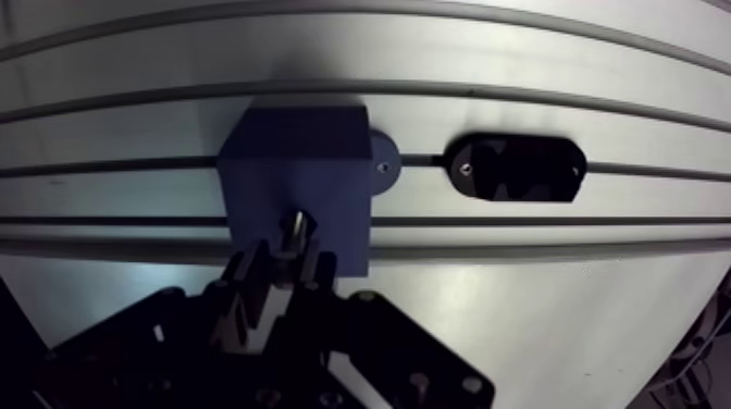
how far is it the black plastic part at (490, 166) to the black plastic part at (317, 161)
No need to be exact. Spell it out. One hundred nineteen millimetres
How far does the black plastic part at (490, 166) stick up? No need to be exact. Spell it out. Thirty-four millimetres
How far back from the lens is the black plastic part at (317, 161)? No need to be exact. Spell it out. One hundred ninety-three millimetres
